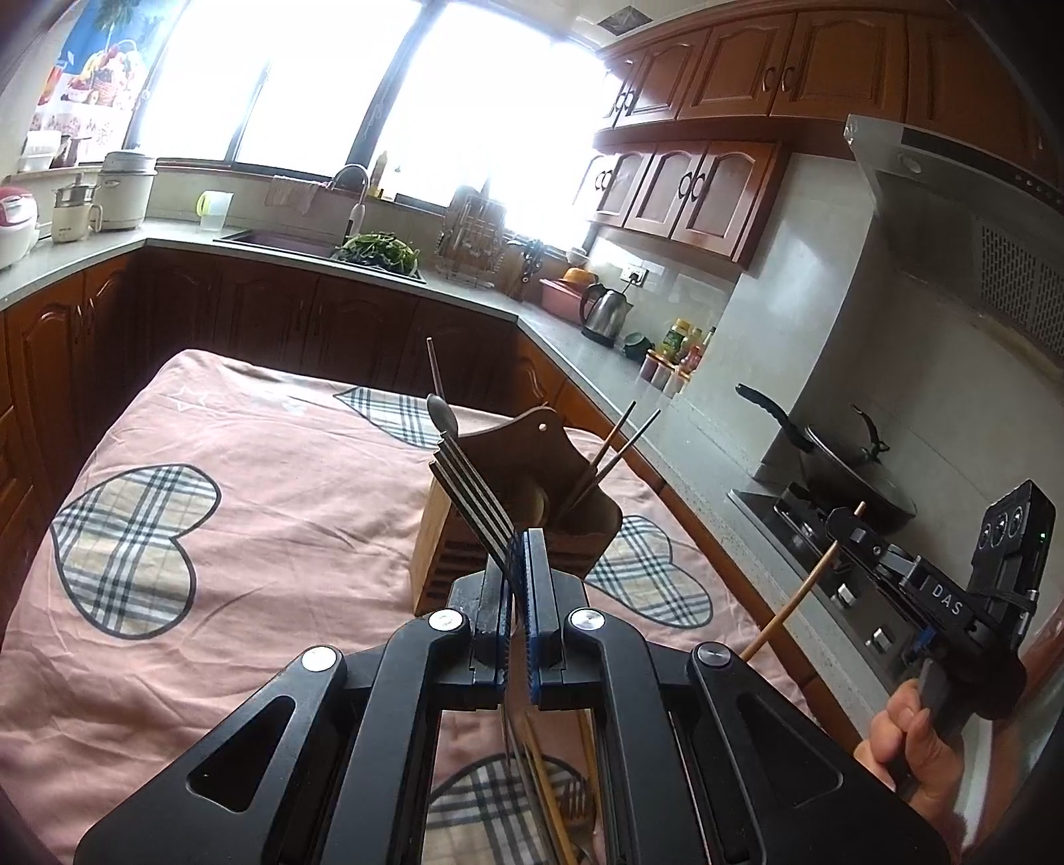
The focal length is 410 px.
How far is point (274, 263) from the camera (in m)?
1.08
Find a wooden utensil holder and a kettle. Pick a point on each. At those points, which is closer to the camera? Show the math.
Wooden utensil holder: at (530, 464), depth ≈ 34.3 cm
Kettle: at (607, 313), depth ≈ 156.9 cm
Comparison: 34.3 < 156.9
Closer to the camera: wooden utensil holder
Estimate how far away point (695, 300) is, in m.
1.40
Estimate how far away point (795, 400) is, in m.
0.78
